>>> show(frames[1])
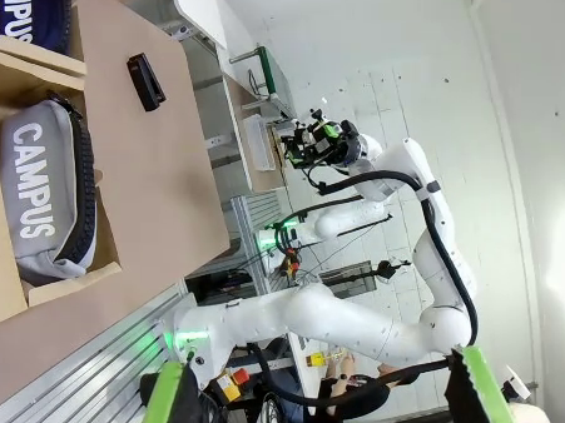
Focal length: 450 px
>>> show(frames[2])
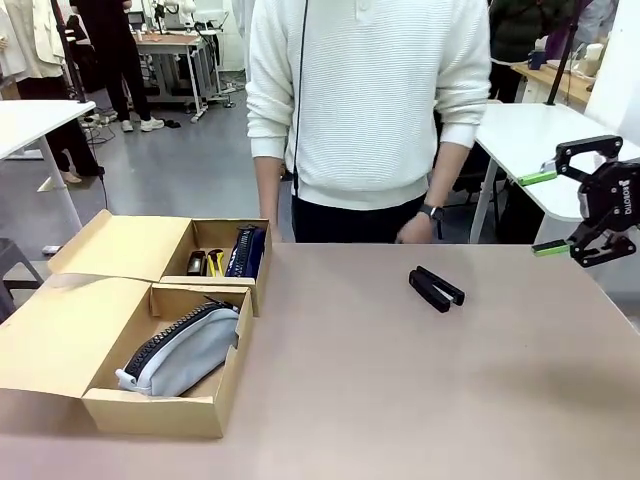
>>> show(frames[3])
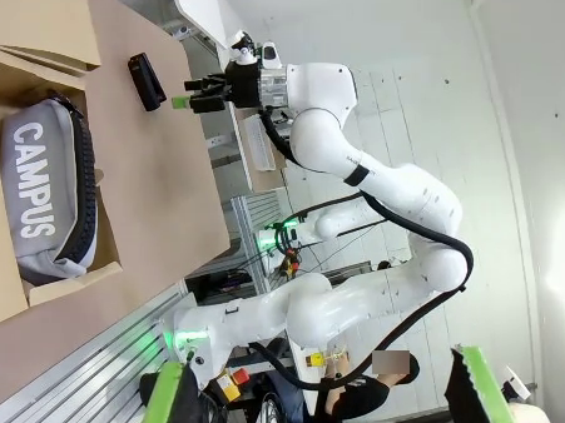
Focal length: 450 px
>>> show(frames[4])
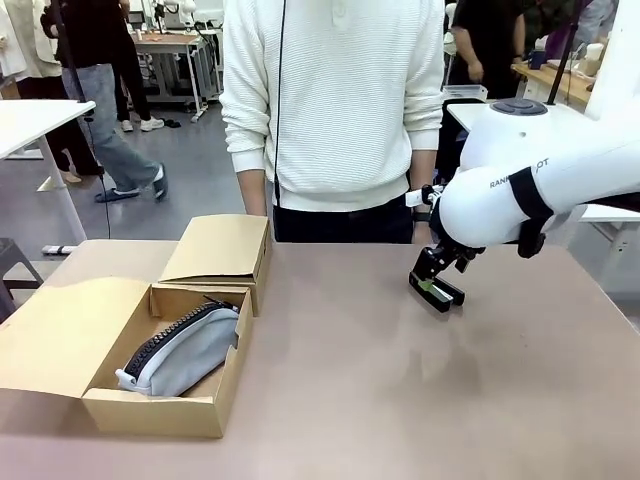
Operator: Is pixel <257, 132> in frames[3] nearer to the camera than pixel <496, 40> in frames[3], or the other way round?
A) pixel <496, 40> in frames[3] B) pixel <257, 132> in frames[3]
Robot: B
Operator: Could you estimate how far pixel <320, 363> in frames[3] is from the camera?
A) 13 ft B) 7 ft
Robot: B
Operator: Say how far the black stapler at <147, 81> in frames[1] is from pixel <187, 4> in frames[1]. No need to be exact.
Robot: 2 ft
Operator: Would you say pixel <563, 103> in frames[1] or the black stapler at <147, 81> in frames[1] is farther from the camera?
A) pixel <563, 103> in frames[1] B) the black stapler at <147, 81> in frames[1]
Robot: A
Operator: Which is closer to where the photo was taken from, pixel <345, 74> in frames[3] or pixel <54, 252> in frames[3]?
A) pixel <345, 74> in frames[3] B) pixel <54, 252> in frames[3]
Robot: B
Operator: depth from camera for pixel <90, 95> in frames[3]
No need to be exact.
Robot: 2 ft
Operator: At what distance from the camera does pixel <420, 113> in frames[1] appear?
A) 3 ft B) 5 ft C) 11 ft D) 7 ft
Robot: C
